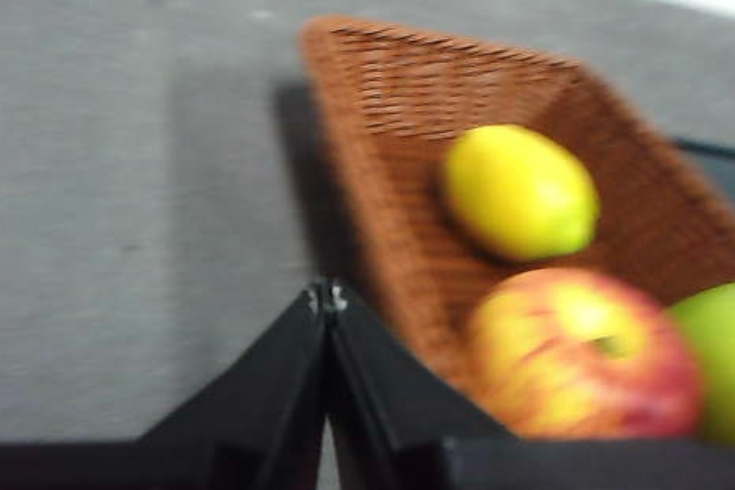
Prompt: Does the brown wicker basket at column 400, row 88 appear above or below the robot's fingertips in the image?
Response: The brown wicker basket at column 400, row 88 appears above the robot's fingertips in the image.

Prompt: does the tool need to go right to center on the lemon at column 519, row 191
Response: Yes.

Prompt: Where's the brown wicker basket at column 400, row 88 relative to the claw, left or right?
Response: My answer: right.

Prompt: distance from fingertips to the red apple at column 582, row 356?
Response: 11.1 cm.

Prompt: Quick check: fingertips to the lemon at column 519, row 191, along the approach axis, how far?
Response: 17.1 cm along the approach axis.

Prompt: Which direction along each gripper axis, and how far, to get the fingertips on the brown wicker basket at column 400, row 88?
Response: Shift 4.2 cm right, 3.2 cm down and 28.0 cm forward.

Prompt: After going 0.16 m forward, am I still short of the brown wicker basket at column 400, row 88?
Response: Yes.

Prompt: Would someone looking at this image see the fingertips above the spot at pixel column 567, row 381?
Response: Yes.

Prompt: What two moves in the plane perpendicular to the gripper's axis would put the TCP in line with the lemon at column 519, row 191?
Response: In the gripper's frame, pointing the fingers straight at the lemon at column 519, row 191 calls for a shift of 8.4 cm right and 5.0 cm down.

